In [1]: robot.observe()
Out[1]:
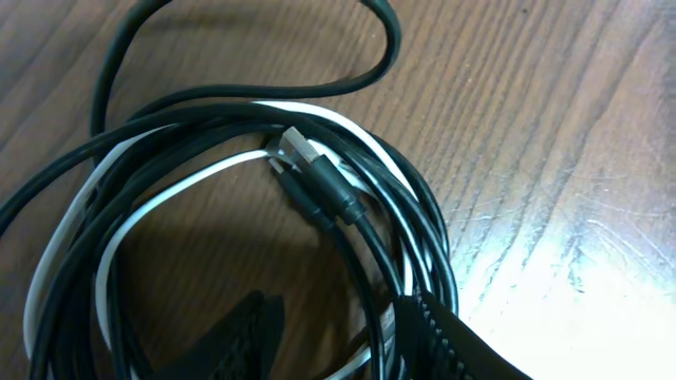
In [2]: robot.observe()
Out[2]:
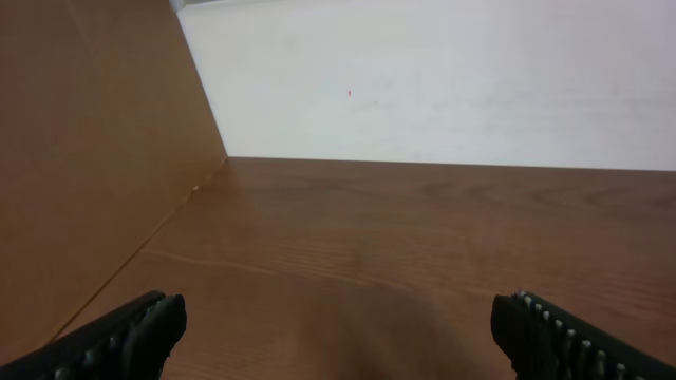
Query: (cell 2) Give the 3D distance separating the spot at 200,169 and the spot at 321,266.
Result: The distance separating the spot at 200,169 and the spot at 321,266 is roughly 418 mm.
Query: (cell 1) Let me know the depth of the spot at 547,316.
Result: Measured from the camera, the spot at 547,316 is 126 mm away.
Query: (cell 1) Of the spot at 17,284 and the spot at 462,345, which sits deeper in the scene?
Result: Seen from the camera, of the spot at 17,284 and the spot at 462,345 the further one is the spot at 17,284.
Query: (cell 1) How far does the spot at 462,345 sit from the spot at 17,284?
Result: distance from the spot at 17,284 to the spot at 462,345 is roughly 152 mm
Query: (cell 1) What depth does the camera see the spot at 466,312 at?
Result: The spot at 466,312 is at a depth of 126 mm.
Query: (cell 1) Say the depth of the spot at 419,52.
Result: The depth of the spot at 419,52 is 136 mm.
